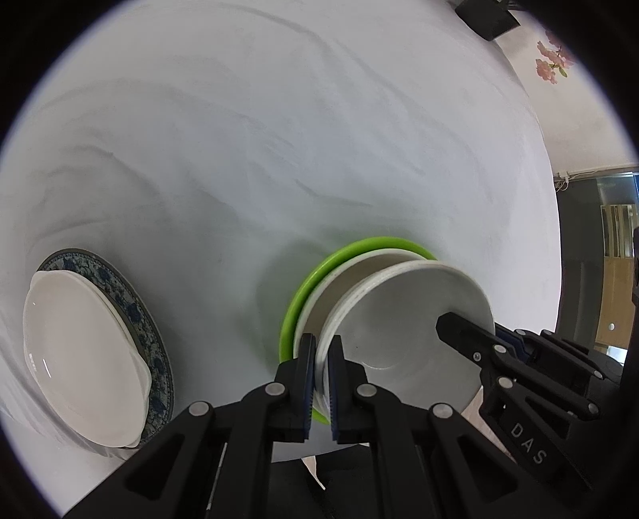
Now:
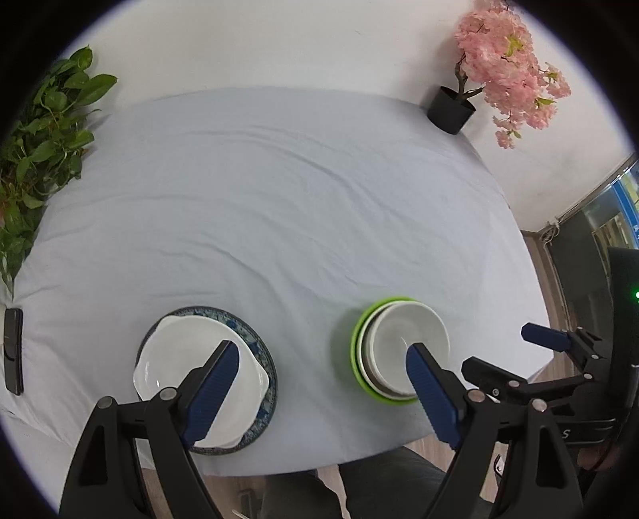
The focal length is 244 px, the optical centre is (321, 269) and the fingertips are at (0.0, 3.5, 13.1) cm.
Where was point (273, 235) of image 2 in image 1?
[180, 115]
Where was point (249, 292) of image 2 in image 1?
[134, 216]
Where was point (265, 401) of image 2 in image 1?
[159, 392]
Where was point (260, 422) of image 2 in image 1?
[160, 419]
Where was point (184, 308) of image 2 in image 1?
[53, 254]
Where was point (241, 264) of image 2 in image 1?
[126, 169]
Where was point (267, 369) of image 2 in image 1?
[153, 346]
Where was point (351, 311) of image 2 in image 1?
[298, 246]
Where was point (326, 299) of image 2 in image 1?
[254, 222]
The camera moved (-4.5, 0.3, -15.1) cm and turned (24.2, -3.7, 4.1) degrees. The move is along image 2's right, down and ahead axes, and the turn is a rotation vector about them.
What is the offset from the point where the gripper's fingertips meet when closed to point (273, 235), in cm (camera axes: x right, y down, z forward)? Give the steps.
Same point in image 1: (180, 115)
Lens distortion: too large to triangulate
Depth ≈ 34.5 cm
Right of the camera = (x - centre x) * depth / focal length = (273 - 321) * 34.5 / 244 = -6.8 cm
Down from the camera = (y - centre y) * depth / focal length = (235 - 269) * 34.5 / 244 = -4.8 cm
Offset = (right, down, depth) - fingertips = (-6.8, -4.8, 34.5) - (0.0, 3.5, 13.1) = (-6.8, -8.3, 21.4) cm
Is that point where the fingertips would close? no
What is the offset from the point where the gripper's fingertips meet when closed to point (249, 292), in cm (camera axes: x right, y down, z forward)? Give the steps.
Same point in image 1: (134, 216)
Lens distortion: too large to triangulate
Depth ≈ 30.9 cm
Right of the camera ≈ -9.5 cm
Down from the camera ≈ 3.1 cm
Offset = (right, down, depth) - fingertips = (-9.5, 3.1, 30.9) - (0.0, 3.5, 13.1) = (-9.5, -0.4, 17.8) cm
Is that point where the fingertips would close? no
